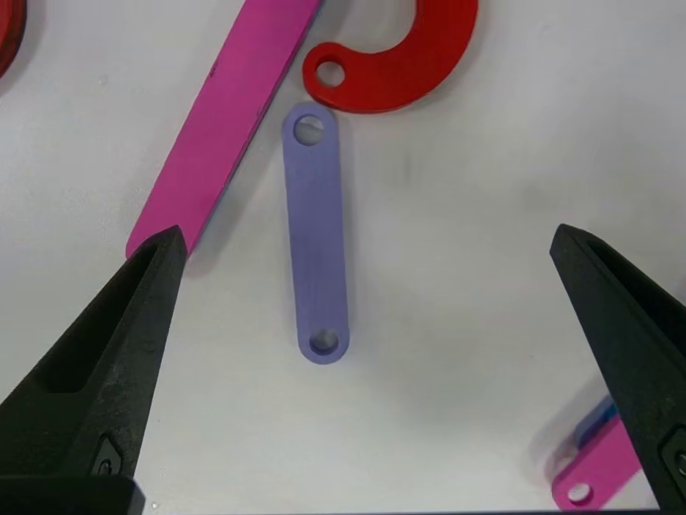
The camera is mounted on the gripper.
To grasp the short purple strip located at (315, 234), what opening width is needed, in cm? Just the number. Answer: 1.9
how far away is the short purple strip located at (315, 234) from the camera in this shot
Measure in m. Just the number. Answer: 0.161
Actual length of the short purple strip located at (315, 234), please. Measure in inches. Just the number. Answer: 3.5
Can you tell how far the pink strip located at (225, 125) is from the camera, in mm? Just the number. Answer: 150
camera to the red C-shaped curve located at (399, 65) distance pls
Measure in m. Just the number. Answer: 0.152
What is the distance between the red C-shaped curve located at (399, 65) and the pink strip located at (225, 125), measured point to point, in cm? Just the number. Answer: 5.9
